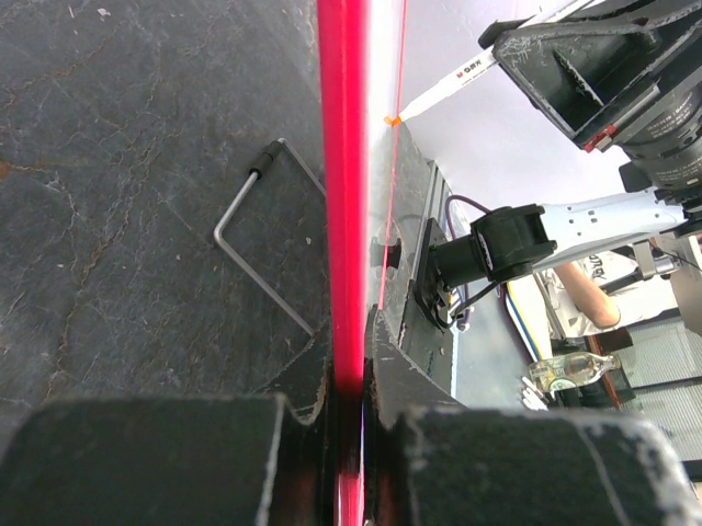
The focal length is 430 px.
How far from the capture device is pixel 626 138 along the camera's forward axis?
0.860ft

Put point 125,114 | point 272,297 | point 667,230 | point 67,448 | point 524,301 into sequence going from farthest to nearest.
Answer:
point 524,301 > point 667,230 > point 272,297 > point 125,114 > point 67,448

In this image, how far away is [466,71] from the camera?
0.241 metres

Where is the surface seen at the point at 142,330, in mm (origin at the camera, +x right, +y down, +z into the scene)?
(-106, 33, 210)

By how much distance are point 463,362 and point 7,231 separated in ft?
1.718

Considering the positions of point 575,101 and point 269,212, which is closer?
point 575,101

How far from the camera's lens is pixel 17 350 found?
0.538 feet

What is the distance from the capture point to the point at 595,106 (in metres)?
0.258

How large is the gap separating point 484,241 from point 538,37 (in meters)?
0.325

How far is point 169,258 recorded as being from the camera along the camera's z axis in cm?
23.8

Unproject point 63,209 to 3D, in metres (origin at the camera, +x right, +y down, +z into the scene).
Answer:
(-0.136, -0.025, 0.197)

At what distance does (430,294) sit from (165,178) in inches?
14.51

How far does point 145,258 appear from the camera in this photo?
0.738ft

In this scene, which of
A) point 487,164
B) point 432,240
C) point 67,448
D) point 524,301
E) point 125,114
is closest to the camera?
point 67,448

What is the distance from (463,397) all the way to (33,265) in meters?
0.489

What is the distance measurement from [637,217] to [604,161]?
0.361 meters

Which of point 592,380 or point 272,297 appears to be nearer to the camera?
point 272,297

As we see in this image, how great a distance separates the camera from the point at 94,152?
0.220m

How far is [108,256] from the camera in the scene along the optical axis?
0.207 metres

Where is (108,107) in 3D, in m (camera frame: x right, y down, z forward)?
(-0.138, -0.086, 0.235)

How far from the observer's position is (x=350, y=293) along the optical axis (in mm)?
75

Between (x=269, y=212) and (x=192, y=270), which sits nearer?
(x=192, y=270)

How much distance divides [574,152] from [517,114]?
132mm
